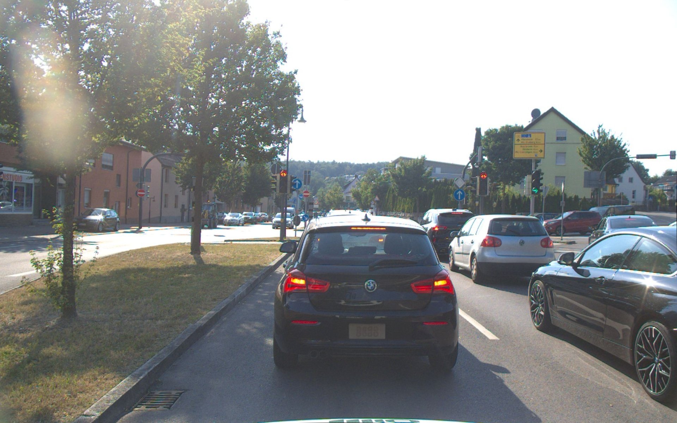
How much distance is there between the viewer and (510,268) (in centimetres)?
1194

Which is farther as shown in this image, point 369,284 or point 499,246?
point 499,246

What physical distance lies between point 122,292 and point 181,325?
10.3 feet

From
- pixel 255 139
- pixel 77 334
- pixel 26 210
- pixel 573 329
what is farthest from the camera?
pixel 26 210

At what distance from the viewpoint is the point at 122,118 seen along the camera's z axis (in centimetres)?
676

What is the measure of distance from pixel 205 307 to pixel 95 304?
1613mm

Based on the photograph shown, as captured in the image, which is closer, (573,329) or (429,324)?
(429,324)

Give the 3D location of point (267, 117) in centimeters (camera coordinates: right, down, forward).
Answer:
(-219, -247, 1629)

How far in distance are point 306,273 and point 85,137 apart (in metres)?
4.24

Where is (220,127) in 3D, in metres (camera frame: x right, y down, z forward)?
(-3.47, -2.17, 16.04)

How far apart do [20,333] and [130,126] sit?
9.07ft

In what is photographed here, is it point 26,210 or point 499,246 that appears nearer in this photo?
point 499,246

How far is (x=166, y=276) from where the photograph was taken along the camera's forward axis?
1213cm

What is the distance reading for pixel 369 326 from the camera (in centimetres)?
470

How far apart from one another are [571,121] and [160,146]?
62707 mm

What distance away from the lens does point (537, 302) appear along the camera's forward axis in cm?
774

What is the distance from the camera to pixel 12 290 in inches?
371

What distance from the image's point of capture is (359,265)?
496cm

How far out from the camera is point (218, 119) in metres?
14.7

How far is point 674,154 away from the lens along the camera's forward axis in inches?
1993

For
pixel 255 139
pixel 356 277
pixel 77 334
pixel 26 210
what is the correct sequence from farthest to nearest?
pixel 26 210 → pixel 255 139 → pixel 77 334 → pixel 356 277

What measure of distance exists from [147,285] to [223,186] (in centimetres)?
6639

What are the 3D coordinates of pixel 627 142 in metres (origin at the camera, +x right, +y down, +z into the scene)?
(29.04, -6.45, 58.36)
